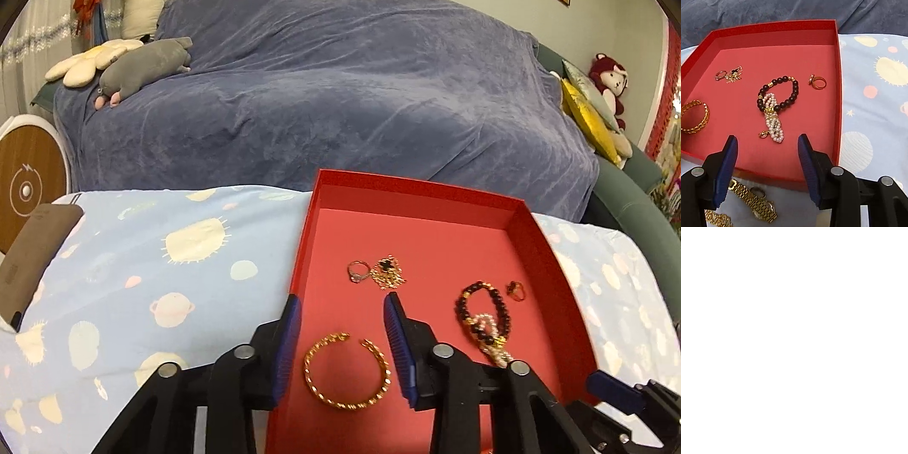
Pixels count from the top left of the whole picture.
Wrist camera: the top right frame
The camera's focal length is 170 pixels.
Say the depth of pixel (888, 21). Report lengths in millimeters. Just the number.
594

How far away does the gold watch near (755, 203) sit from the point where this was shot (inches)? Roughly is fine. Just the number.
6

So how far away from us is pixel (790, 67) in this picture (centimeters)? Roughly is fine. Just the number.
26

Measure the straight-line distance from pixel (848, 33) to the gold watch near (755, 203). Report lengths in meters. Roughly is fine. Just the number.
0.72

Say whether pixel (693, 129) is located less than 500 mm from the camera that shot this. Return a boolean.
True

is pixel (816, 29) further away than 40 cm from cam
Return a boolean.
False

